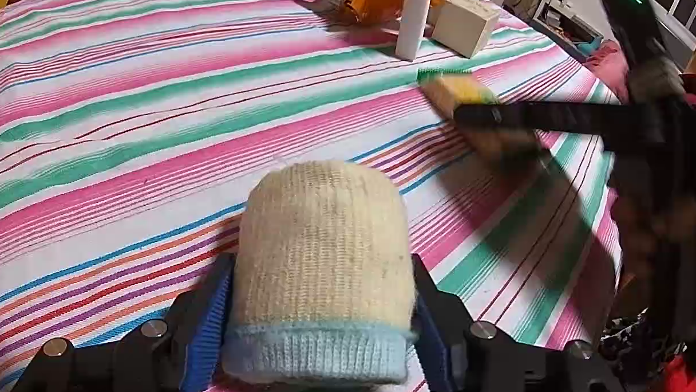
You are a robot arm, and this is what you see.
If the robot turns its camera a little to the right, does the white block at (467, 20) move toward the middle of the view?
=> yes
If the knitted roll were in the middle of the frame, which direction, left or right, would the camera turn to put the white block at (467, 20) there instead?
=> right
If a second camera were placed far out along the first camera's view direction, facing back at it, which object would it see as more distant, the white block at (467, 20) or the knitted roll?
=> the knitted roll
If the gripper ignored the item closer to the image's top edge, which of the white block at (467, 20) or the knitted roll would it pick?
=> the knitted roll
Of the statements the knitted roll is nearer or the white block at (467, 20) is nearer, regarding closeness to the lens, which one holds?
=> the knitted roll is nearer
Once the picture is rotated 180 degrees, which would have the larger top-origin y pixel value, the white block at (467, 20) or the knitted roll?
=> the white block
